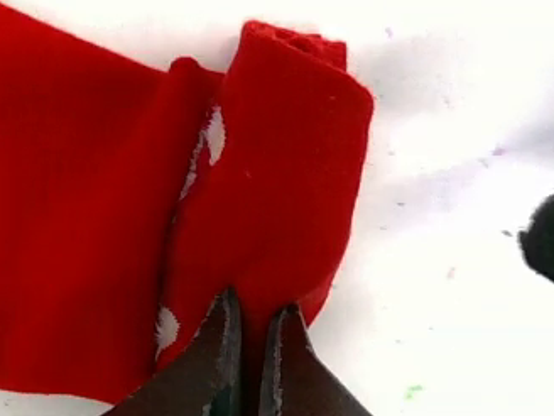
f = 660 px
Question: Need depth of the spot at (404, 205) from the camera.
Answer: I'd estimate 7.7 inches.

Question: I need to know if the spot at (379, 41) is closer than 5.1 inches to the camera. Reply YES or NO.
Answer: NO

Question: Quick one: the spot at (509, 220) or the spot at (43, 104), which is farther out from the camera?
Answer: That's the spot at (509, 220).

